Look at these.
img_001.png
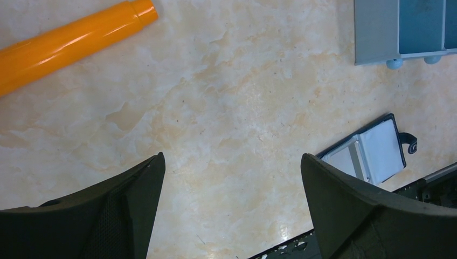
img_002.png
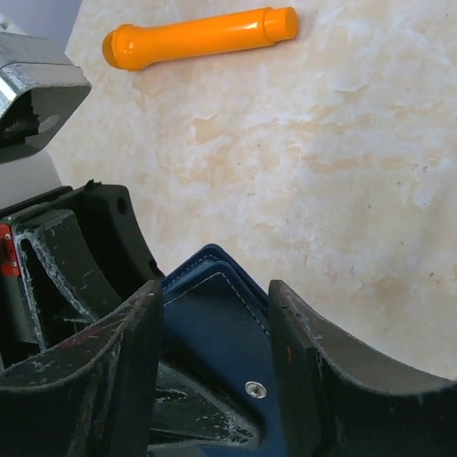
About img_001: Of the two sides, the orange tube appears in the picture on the left.
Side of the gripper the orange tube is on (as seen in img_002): left
